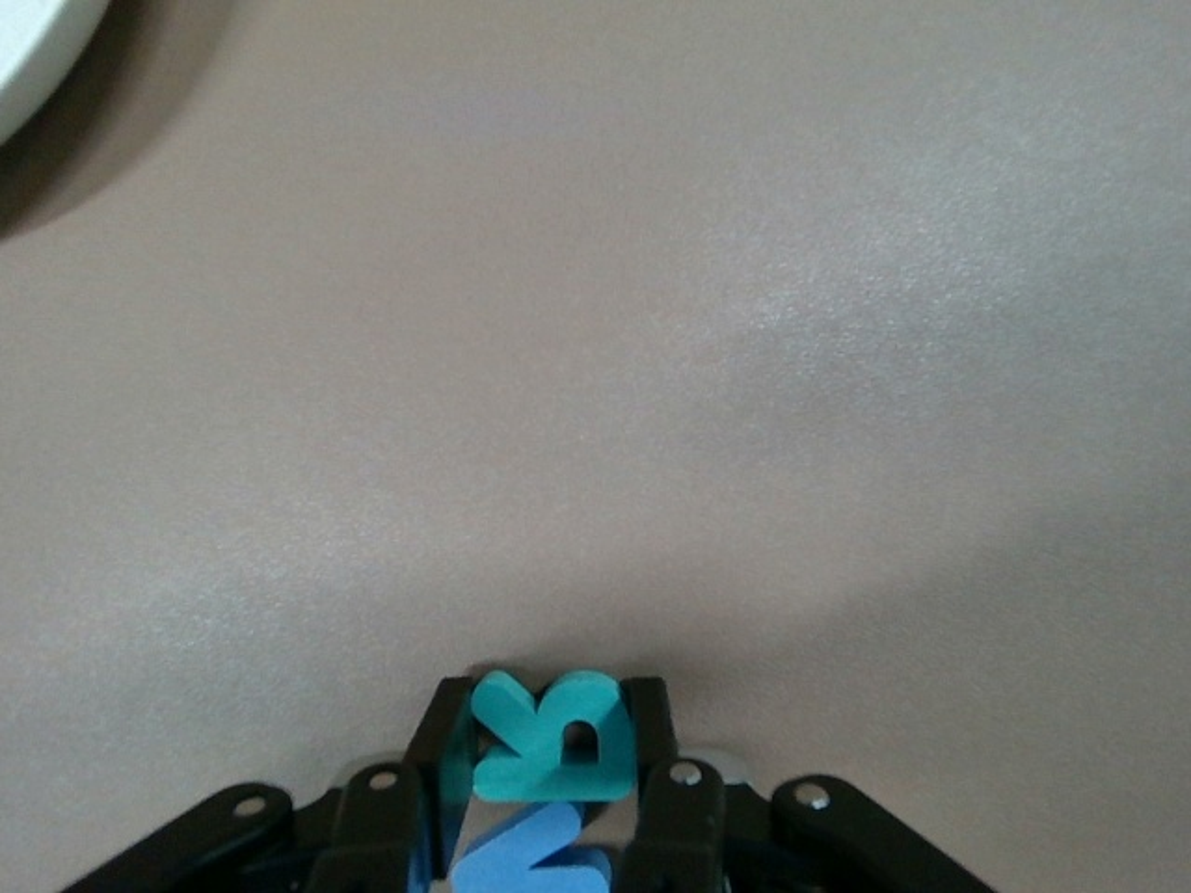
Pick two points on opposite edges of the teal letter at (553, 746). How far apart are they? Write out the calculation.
Actual size ≈ 2.5 cm
Edge pixels: (553, 683), (553, 802)
Size in the image = 802 − 683 = 119 px
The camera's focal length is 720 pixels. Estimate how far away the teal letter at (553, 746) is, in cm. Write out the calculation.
Depth = focal length × actual size ÷ size in the image = 720 × 2.5 ÷ 119 = 15.1 cm
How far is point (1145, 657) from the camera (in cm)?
15.1
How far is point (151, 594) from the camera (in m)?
0.17
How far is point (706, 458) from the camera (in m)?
0.16
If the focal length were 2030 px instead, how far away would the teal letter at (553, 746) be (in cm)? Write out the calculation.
Depth = focal length × actual size ÷ size in the image = 2030 × 2.5 ÷ 119 = 42.6 cm
